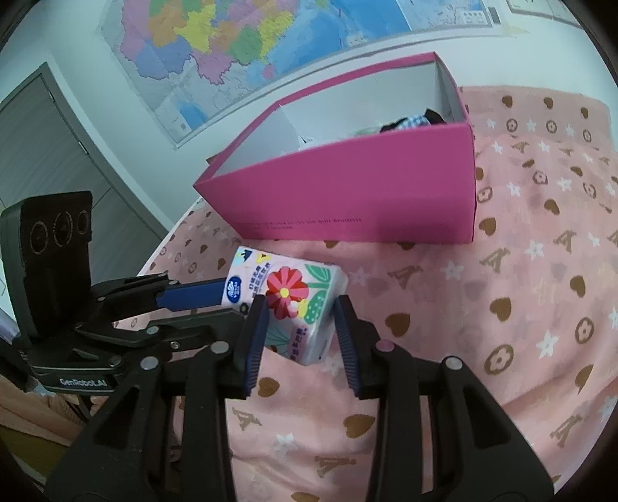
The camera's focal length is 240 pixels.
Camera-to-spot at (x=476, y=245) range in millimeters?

153 millimetres

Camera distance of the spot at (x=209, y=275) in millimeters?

307 millimetres

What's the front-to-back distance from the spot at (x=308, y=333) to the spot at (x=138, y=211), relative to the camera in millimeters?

1108 millimetres

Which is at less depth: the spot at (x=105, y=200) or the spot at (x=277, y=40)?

the spot at (x=277, y=40)

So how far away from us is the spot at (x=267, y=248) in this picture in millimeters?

287 millimetres

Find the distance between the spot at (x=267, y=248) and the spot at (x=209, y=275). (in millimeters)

95 millimetres

